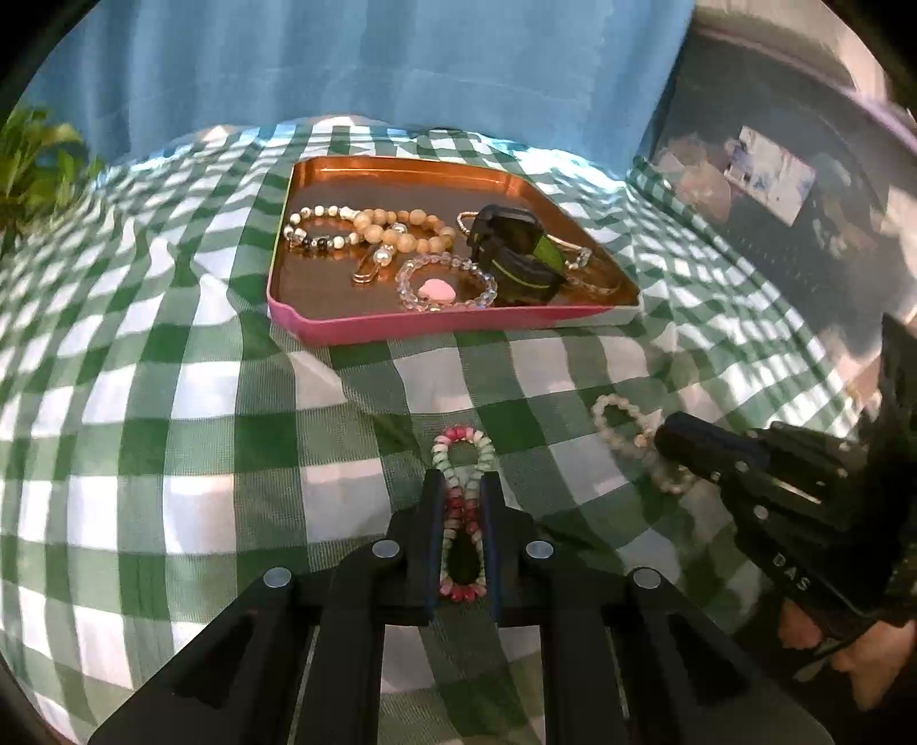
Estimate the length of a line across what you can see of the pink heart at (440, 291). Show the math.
Actual size: about 2.0 cm
Edge pixels: (421, 286), (455, 296)
Apparent size = sqrt((455 - 421)^2 + (296 - 286)^2) = 35 px
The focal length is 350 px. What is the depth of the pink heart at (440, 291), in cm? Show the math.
Depth = focal length * actual size / apparent size = 350 * 2.0 / 35 = 20.0 cm
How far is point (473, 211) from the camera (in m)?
0.297
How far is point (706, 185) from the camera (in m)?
0.435
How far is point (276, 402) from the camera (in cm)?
13.4
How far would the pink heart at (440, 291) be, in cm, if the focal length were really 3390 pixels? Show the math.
Depth = focal length * actual size / apparent size = 3390 * 2.0 / 35 = 193.7 cm
